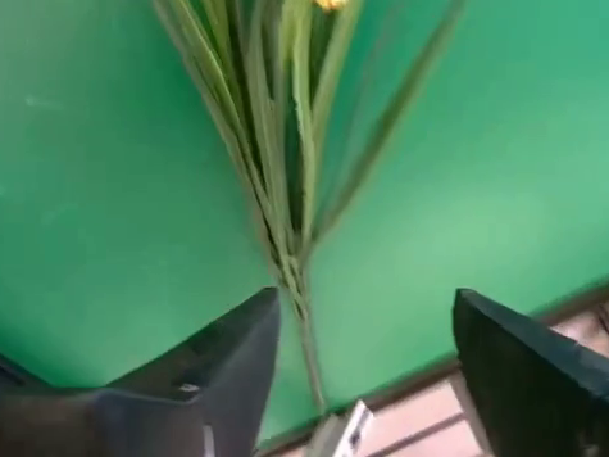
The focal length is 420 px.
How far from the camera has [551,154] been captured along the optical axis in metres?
0.17

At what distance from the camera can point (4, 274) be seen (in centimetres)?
16.5

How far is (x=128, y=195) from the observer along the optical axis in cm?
15.4

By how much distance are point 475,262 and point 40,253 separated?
18.9 centimetres

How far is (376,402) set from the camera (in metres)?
0.25

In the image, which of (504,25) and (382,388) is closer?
(504,25)

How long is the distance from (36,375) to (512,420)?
0.21 metres

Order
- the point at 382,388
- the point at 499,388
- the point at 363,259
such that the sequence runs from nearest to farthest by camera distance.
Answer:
the point at 499,388 < the point at 363,259 < the point at 382,388

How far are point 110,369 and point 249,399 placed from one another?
0.16m

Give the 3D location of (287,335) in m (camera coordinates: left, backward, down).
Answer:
(0.008, -0.206, 0.053)

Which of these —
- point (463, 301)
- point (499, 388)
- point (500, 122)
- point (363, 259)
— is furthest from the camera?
point (363, 259)

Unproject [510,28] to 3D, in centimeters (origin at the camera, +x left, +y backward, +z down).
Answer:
(-7.0, -13.9, -6.8)

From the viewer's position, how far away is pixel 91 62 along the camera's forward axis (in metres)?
0.13

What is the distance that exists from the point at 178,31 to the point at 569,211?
18.1 centimetres

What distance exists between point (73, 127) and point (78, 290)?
72 millimetres

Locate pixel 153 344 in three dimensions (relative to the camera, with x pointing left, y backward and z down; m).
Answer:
(0.072, -0.198, 0.055)

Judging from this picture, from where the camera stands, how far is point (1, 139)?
5.37 inches

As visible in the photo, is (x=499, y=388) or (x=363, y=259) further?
(x=363, y=259)

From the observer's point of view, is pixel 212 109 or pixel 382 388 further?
pixel 382 388

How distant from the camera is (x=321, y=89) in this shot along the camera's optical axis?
0.441 ft

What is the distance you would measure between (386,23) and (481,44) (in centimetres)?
3.5

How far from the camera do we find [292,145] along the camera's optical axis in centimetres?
14.4

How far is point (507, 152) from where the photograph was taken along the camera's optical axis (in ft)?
0.55
